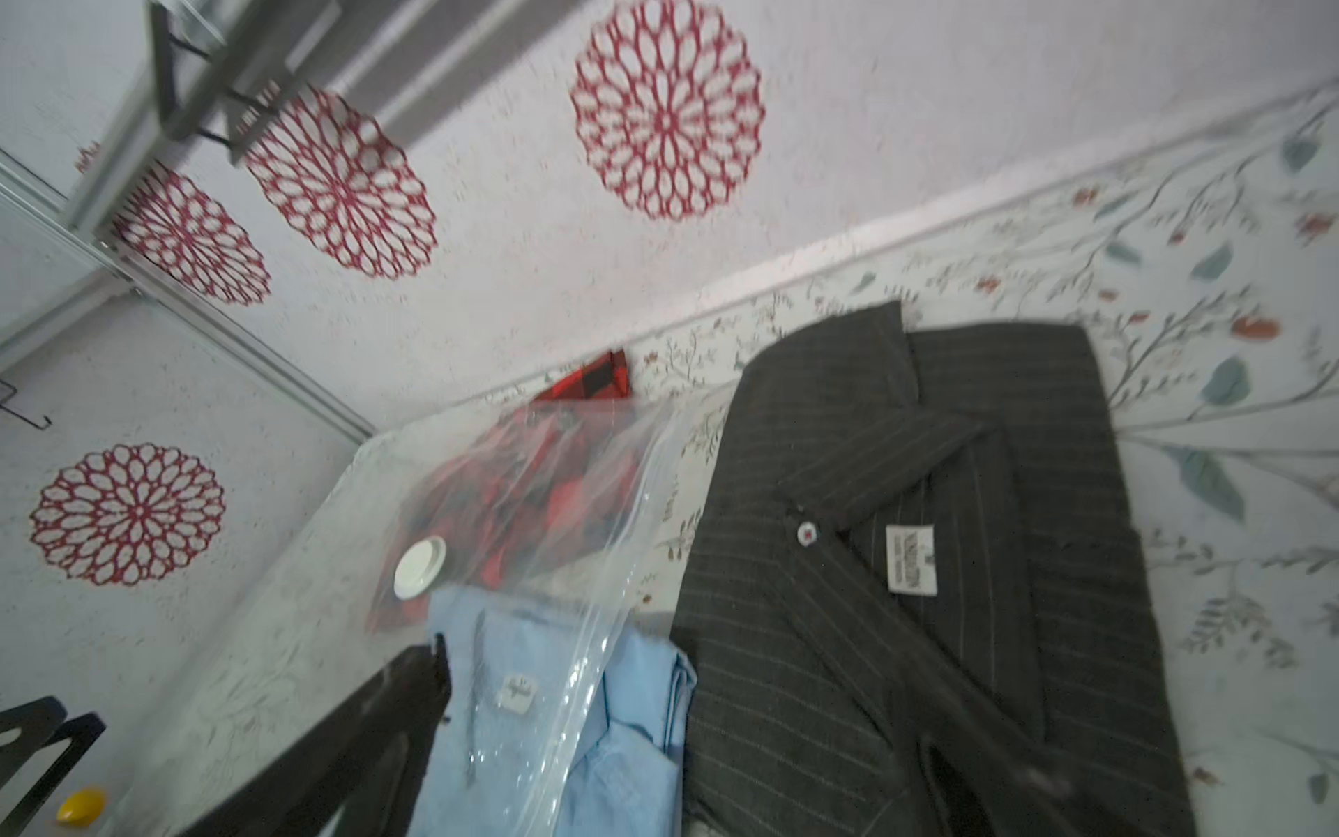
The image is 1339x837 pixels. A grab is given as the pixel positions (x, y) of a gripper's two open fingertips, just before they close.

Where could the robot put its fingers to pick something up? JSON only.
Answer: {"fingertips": [[408, 617], [459, 537]]}

